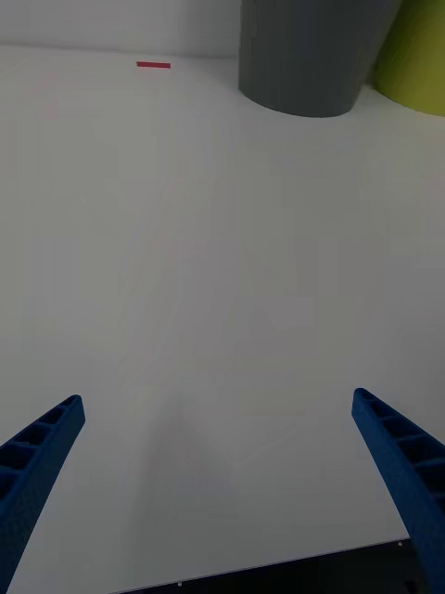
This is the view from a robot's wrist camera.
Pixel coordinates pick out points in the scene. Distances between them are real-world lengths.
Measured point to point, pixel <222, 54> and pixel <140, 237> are 41.3 cm apart.
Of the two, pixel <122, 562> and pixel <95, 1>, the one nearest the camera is pixel <122, 562>.
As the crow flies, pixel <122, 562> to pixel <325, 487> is 9.7 cm.
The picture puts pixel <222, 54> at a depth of 53.5 cm.
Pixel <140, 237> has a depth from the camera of 27.5 cm.
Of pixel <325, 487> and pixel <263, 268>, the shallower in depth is pixel <325, 487>.
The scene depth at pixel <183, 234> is 28.1 cm.
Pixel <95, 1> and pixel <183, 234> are 40.9 cm apart.
